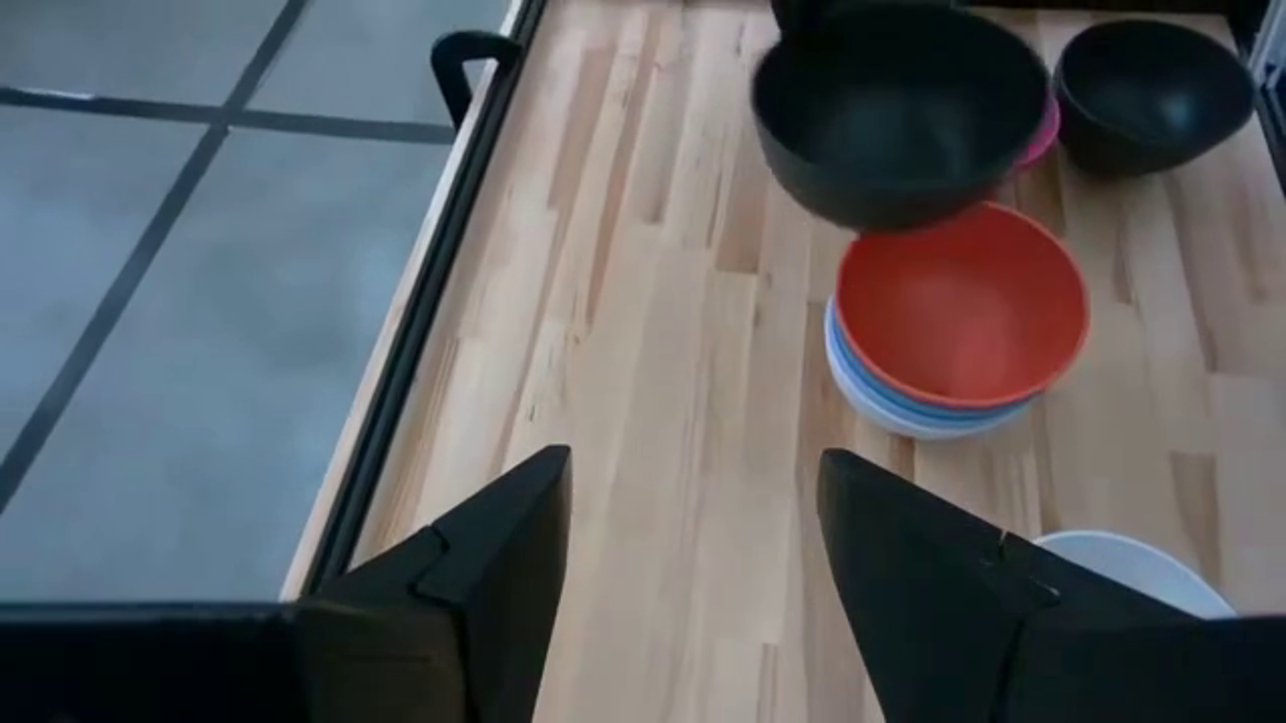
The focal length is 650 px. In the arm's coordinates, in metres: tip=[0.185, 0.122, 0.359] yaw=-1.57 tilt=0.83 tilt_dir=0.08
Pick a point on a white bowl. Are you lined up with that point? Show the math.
White bowl: at (1110, 553)
Going straight down, the gripper lands at: (713, 650)
Gap right in the image ≈ 0.240 m
Gap up in the image ≈ 0.046 m
Image right, in the arm's axes = (cos(yaw), sin(yaw)) = (cos(-1.57), sin(-1.57)) = (0.001, -1.000)
Image up, in the arm's axes = (-sin(yaw), cos(yaw)) = (1.000, 0.001)
Move = gap right × image right + gap up × image up = 0.240 × (0.001, -1.000) + 0.046 × (1.000, 0.001) = (0.046, -0.240) m
Goal = tip + move = (0.185, 0.122) + (0.046, -0.240) = (0.231, -0.118) m
Length of the move = √(0.046² + (-0.240)²) = 0.244 m
Lined up (within 0.02 m)? 0.244 ≥ 0.02, so no
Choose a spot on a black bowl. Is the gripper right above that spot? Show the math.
Black bowl: at (899, 93)
Going straight down, the gripper lands at: (713, 650)
Gap right in the image ≈ 0.126 m
Gap up in the image ≈ 0.291 m
Image right, in the arm's axes = (cos(yaw), sin(yaw)) = (cos(-1.57), sin(-1.57)) = (0.001, -1.000)
Image up, in the arm's axes = (-sin(yaw), cos(yaw)) = (1.000, 0.001)
Move = gap right × image right + gap up × image up = 0.126 × (0.001, -1.000) + 0.291 × (1.000, 0.001) = (0.291, -0.126) m
Goal = tip + move = (0.185, 0.122) + (0.291, -0.126) = (0.476, -0.004) m
Length of the move = √(0.291² + (-0.126)²) = 0.317 m
Lined up (within 0.02 m)? 0.317 ≥ 0.02, so no
